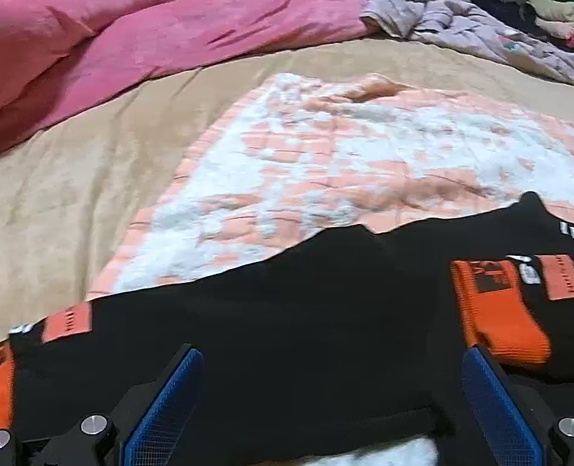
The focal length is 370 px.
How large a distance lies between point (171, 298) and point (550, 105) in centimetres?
77.4

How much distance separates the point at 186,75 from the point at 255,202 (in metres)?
0.450

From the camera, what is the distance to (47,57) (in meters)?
0.498

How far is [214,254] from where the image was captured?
0.922 ft

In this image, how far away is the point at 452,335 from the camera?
212 millimetres

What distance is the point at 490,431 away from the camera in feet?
0.259

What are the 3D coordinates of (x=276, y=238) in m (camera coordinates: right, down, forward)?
(-0.008, 0.004, 0.287)

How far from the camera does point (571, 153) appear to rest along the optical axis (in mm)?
426

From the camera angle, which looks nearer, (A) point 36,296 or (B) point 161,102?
(A) point 36,296

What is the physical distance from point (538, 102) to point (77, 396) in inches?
33.11

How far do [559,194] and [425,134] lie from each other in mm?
185

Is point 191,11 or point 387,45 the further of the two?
point 387,45

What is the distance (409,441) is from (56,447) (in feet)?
0.603

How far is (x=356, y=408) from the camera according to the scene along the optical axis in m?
0.180

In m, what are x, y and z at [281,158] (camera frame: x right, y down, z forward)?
(-0.007, -0.079, 0.390)

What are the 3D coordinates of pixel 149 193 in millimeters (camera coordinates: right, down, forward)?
(-137, -40, 352)

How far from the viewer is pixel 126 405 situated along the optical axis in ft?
0.265

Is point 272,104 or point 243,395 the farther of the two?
point 272,104

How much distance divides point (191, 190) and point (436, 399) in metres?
0.269

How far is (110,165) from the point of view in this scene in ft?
1.323

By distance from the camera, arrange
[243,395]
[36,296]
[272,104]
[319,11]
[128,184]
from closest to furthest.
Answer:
[243,395] < [36,296] < [128,184] < [272,104] < [319,11]

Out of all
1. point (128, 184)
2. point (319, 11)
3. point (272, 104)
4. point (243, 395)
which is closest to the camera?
point (243, 395)

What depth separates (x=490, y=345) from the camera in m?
0.194
